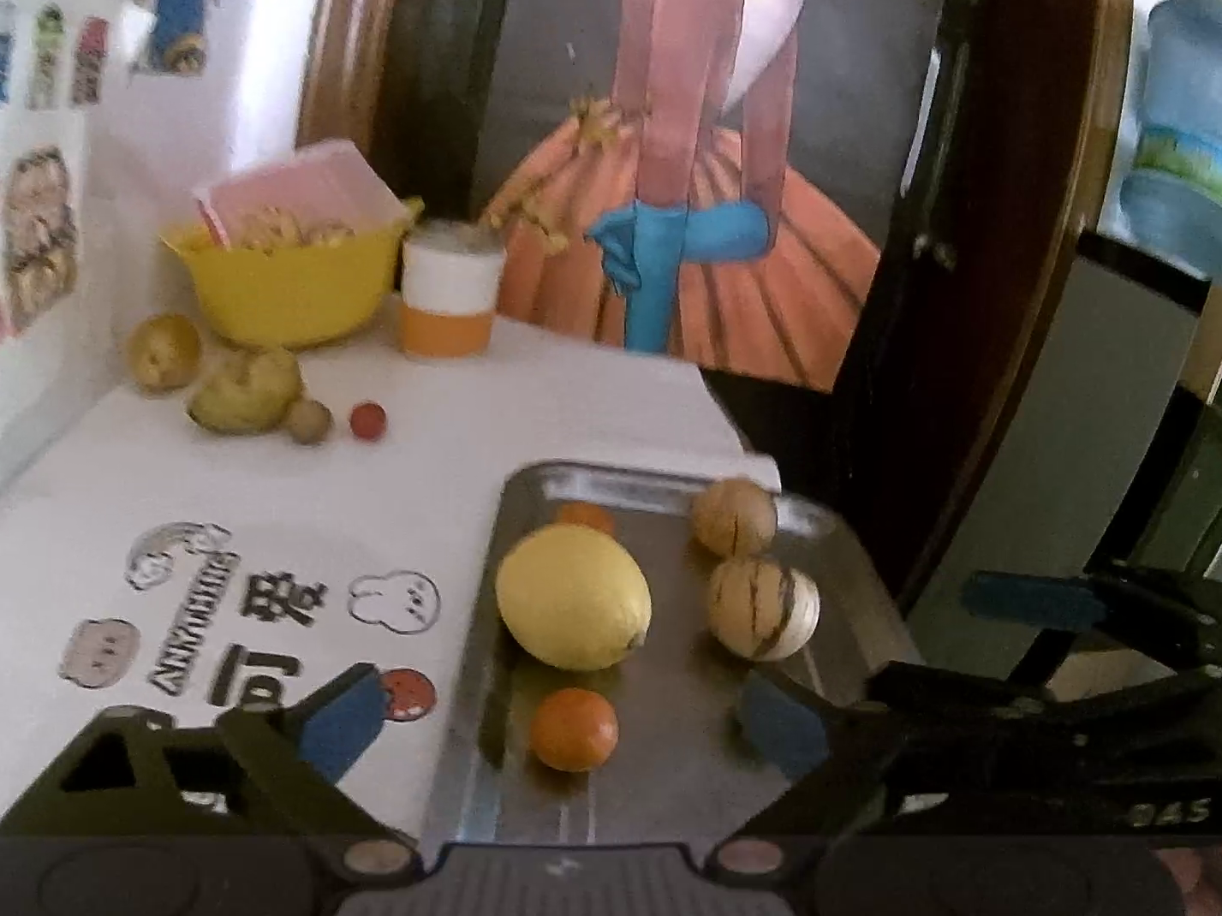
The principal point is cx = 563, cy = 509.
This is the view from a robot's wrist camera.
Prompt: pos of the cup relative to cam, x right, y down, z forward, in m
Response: (-0.083, -0.184, 0.444)

